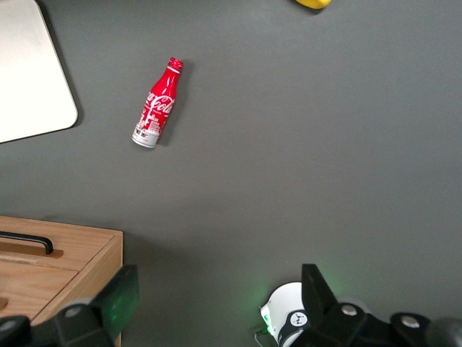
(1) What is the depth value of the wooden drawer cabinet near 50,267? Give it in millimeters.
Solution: 524 mm.
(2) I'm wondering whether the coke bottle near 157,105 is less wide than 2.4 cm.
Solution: No.
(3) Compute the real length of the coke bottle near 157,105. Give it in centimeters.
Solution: 19.0 cm.
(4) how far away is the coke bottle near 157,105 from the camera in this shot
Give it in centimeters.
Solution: 55.4 cm.
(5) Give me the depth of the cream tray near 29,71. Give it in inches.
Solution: 23.1 in.
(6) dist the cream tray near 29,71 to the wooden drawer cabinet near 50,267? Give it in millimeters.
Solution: 409 mm.
